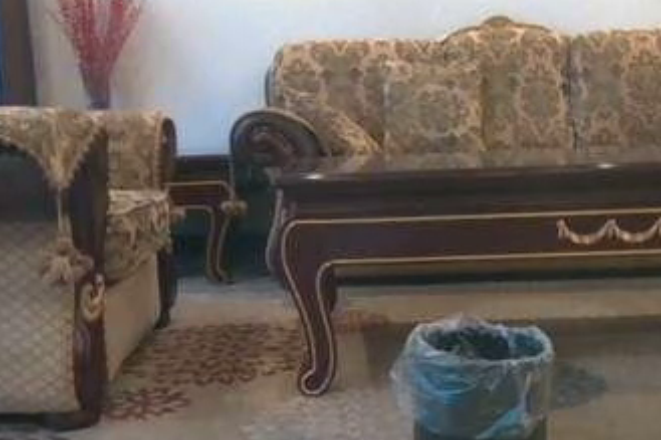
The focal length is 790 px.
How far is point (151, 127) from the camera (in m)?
2.35
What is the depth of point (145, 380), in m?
2.00
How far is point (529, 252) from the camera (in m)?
1.62
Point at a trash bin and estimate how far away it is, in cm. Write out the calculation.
Position in the image: (473, 378)
Edge pixels: (408, 414), (544, 426)
Apparent span = sqrt((544 - 408)^2 + (426 - 414)^2) = 137 px
Physical span: about 21.0 cm
Distance from the camera = focal length * physical span / apparent span = 790 * 21.0 / 137 = 121.1 cm
